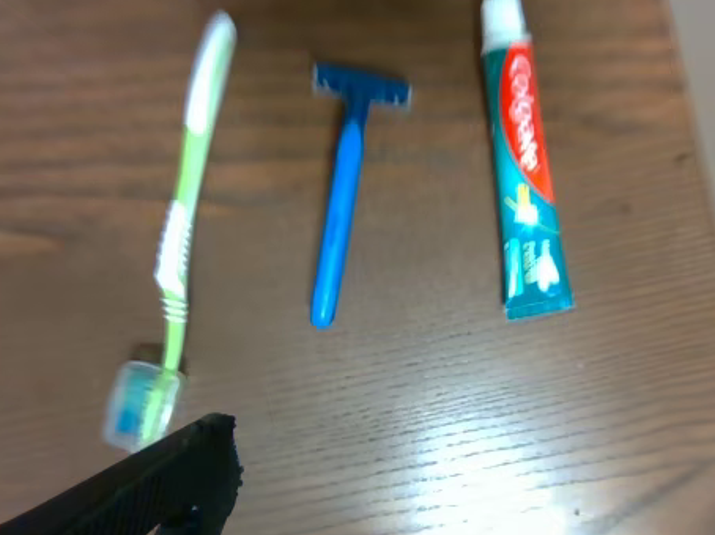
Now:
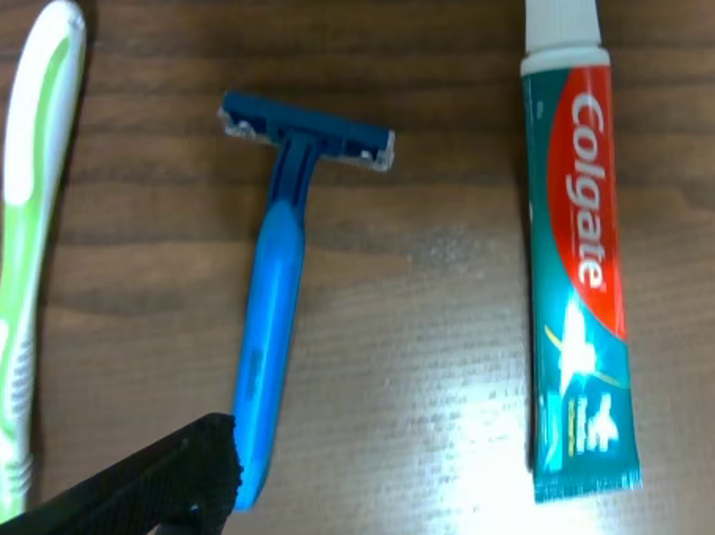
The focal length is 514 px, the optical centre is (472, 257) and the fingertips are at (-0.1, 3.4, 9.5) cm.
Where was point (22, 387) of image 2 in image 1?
[187, 250]
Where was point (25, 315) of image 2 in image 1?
[192, 204]
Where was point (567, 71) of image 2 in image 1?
[509, 44]
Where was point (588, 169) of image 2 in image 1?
[524, 96]
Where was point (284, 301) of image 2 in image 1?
[352, 185]
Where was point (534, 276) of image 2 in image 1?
[497, 167]
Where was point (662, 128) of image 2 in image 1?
[565, 84]
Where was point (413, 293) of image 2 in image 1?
[424, 187]
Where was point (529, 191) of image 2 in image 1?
[491, 116]
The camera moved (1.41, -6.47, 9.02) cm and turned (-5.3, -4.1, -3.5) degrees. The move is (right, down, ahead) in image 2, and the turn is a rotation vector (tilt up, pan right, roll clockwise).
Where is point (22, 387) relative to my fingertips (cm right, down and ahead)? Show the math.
Match in image 1: (187, 250)
Lens distortion: small
With the camera's turn undone = (187, 250) rotated by (5.3, 4.1, 3.5) degrees = (234, 188)
Parallax in x = 234 - 22 = 212 px
Pixels from centre = 234 - 472 = -238 px
Depth = (focal length · move right - pixels from centre · move ahead) / parallax = (514 · 1.41 - (-238) · 9.02) / 212 = (724.74 - (-2146.76)) / 212 = 2871.5 / 212 = 13.5 cm
Right of the camera ≈ -12.0 cm
Down from the camera ≈ 3.5 cm
Offset = (right, down, depth) - fingertips = (-12.0, 3.5, 13.5) - (-0.1, 3.4, 9.5) = (-11.9, 0.1, 4.0) cm
Between the fingers? no
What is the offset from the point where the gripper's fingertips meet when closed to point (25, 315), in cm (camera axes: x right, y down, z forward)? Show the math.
Match in image 1: (192, 204)
Lens distortion: small
With the camera's turn undone = (192, 204) rotated by (5.3, 4.1, 3.5) degrees = (239, 142)
Parallax in x = 239 - 25 = 214 px
Pixels from centre = 239 - 472 = -233 px
Depth = (focal length · move right - pixels from centre · move ahead) / parallax = (514 · 1.41 - (-233) · 9.02) / 214 = (724.74 - (-2101.66)) / 214 = 2826.4 / 214 = 13.2 cm
Right of the camera = (x - centre x) · depth / focal length = (25 - 472) · 13.2 / 514 = -11.5 cm
Down from the camera = (y - centre y) · depth / focal length = (315 - 257) · 13.2 / 514 = 1.5 cm
Offset = (right, down, depth) - fingertips = (-11.5, 1.5, 13.2) - (-0.1, 3.4, 9.5) = (-11.4, -1.9, 3.7) cm
Between the fingers? no
